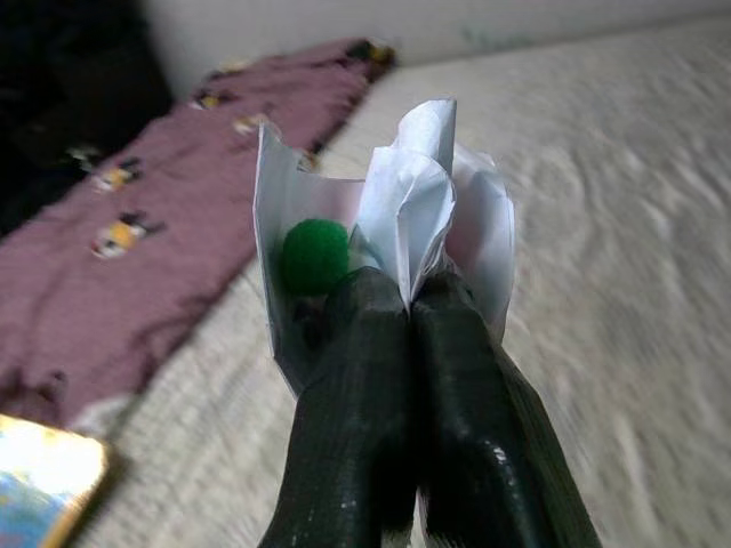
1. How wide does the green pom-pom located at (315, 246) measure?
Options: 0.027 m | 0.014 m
0.014 m
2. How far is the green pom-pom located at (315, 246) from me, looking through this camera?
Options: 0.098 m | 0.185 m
0.098 m
